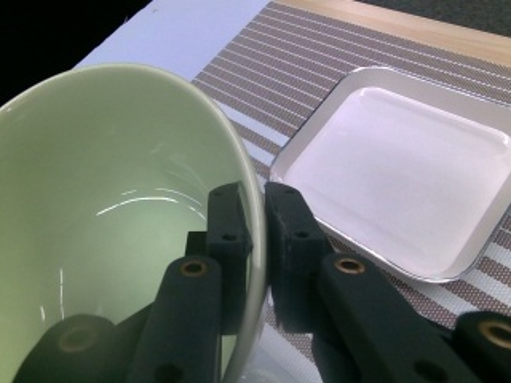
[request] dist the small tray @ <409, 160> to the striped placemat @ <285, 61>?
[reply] 0.163 meters
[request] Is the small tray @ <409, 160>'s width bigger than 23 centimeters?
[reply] No.
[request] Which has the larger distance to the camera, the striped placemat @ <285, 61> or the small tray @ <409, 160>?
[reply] I think the striped placemat.
